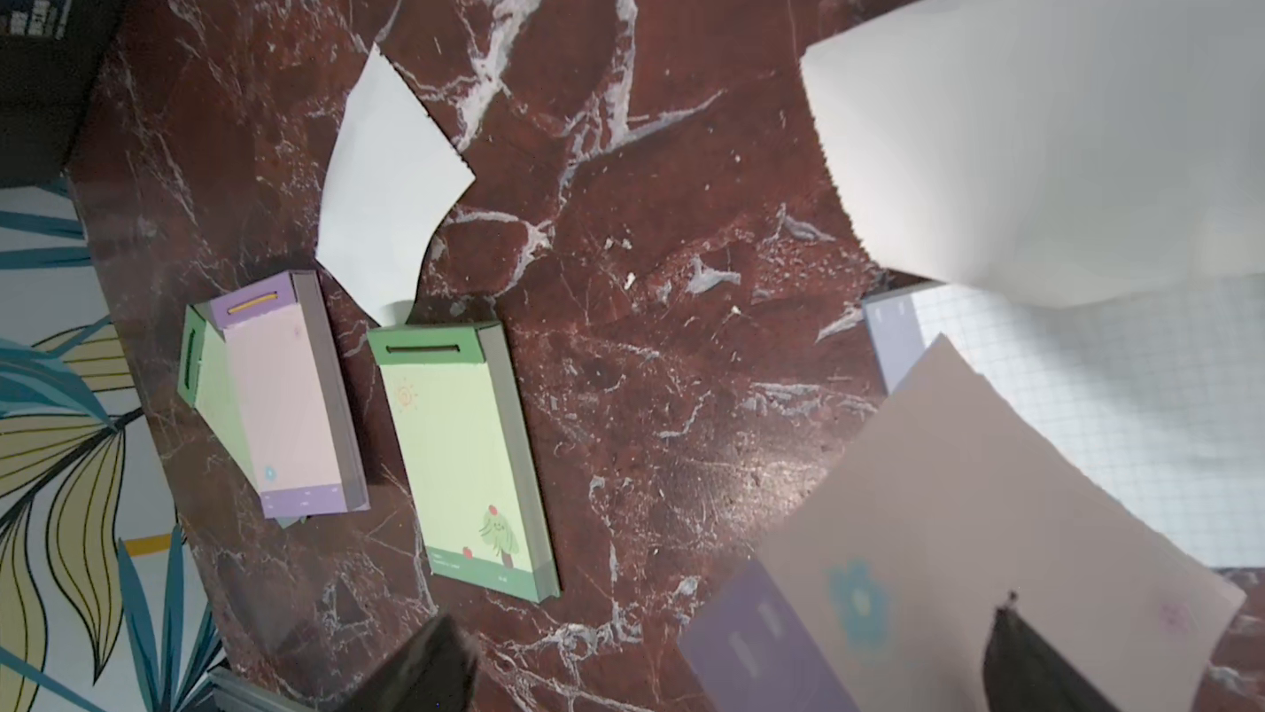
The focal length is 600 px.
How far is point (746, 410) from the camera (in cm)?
24.9
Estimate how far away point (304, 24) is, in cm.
33.2
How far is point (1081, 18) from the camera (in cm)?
16.1
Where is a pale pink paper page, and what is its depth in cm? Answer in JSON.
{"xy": [275, 380], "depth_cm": 38.9}
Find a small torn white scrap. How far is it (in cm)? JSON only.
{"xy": [399, 176], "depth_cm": 31.9}
